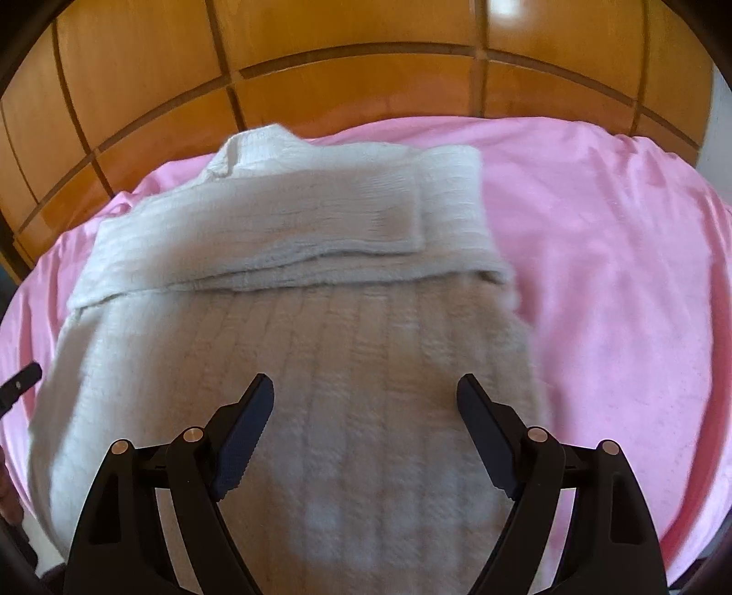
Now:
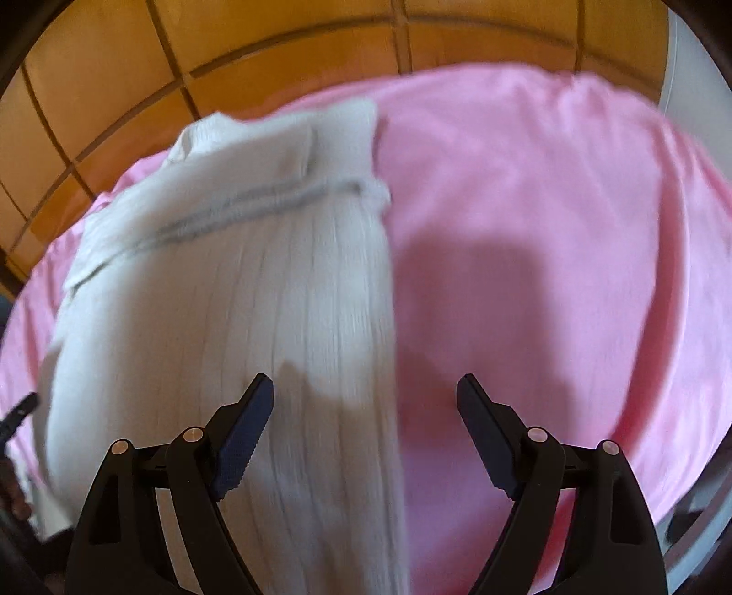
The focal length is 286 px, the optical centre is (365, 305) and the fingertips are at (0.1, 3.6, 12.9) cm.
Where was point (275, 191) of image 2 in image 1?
[381, 254]
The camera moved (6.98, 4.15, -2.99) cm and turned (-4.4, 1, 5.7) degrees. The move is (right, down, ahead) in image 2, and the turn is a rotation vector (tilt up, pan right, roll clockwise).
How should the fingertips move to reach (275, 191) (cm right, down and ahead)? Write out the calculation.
Match in image 1: (381, 254)
Lens distortion: too large to triangulate
Depth ≈ 19.7 cm
Right of the camera ≈ -6.8 cm
Down from the camera ≈ -8.7 cm
Offset = (right, down, depth) − fingertips = (-6.8, -8.7, 19.7) − (0.1, 3.6, 12.9) = (-6.9, -12.3, 6.8) cm
Between the fingers? no
